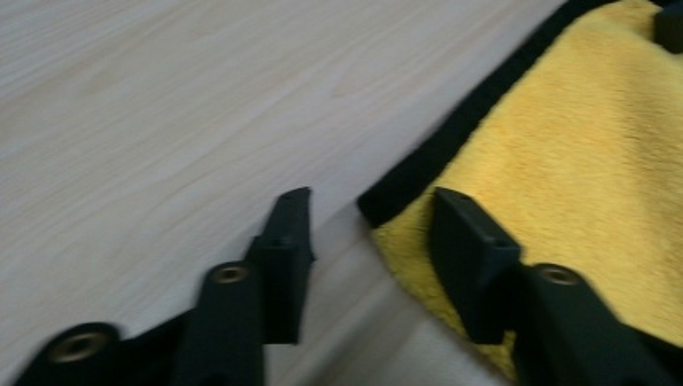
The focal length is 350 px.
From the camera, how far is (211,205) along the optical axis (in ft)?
0.395

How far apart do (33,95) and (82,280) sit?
8.6cm

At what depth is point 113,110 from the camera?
13.8 cm

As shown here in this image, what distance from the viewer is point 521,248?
0.230ft

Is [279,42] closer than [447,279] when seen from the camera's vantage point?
No

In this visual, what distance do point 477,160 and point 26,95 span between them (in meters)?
0.174

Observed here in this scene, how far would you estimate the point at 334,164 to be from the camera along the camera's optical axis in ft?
0.425

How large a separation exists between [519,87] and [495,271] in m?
0.091

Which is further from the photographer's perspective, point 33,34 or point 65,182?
point 33,34

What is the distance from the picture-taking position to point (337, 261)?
0.370 feet

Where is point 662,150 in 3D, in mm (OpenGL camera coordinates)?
(100, 13, -108)

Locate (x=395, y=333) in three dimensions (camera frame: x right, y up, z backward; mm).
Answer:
(16, -42, -103)

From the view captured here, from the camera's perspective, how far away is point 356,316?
10.5 cm

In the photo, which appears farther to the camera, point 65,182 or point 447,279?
point 65,182

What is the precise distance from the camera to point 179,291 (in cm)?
10.7

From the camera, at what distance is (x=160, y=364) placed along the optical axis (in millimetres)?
61

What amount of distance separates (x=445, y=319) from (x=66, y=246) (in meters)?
0.121

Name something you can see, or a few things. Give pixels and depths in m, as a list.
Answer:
- yellow towel (580,161): 0.111 m
